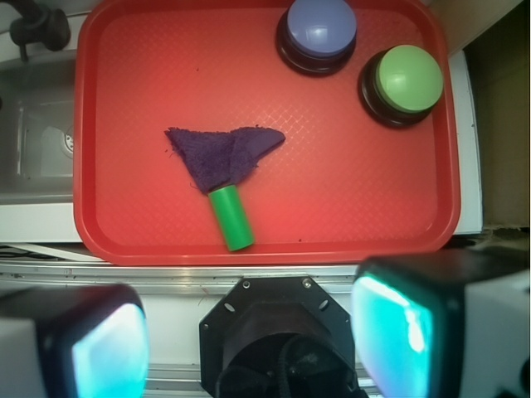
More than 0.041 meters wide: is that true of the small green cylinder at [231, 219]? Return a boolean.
false
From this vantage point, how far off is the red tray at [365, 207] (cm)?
29.0 centimeters
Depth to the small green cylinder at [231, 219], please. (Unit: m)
0.264 meters
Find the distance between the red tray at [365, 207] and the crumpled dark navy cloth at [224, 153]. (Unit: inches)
6.3 inches
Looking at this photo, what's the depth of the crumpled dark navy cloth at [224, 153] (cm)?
27.1 centimeters
